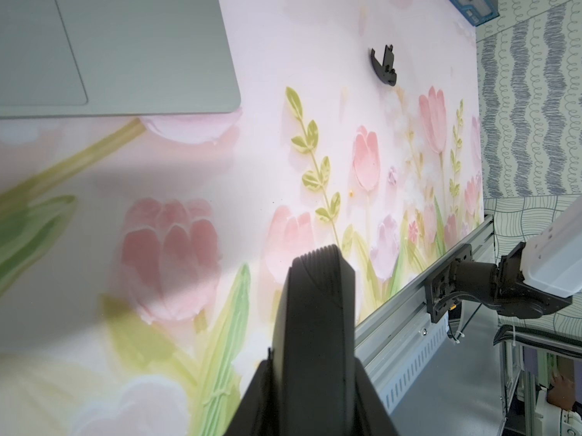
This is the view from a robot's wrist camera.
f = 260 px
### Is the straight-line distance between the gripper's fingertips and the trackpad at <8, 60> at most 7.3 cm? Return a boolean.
False

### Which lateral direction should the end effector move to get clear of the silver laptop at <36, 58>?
Right.

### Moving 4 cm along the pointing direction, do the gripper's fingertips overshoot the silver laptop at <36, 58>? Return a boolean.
False

